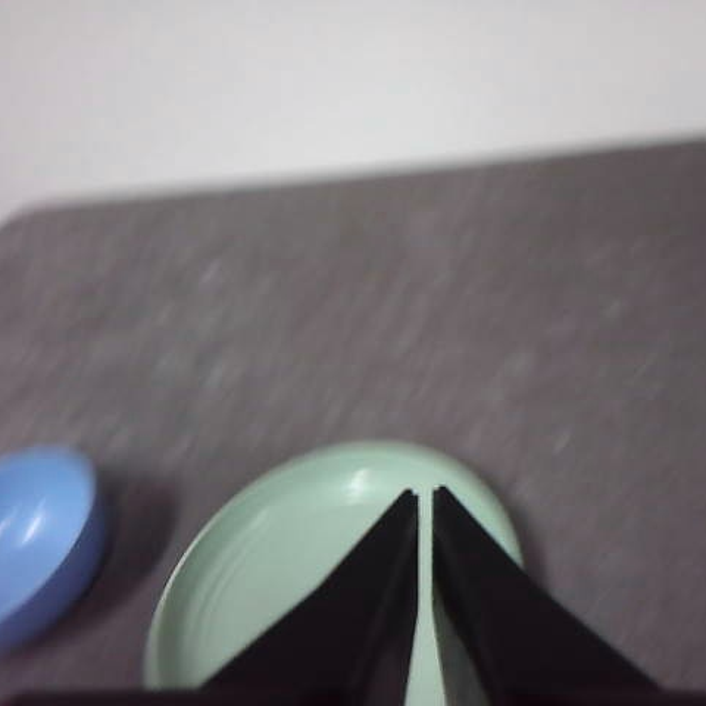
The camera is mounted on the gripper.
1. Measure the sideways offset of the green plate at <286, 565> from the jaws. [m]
0.080m left.
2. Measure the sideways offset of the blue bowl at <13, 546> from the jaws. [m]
0.271m left.
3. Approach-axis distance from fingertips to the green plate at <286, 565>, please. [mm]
215mm.
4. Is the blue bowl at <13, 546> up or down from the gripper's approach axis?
Down.
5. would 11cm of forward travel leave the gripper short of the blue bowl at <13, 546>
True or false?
True.
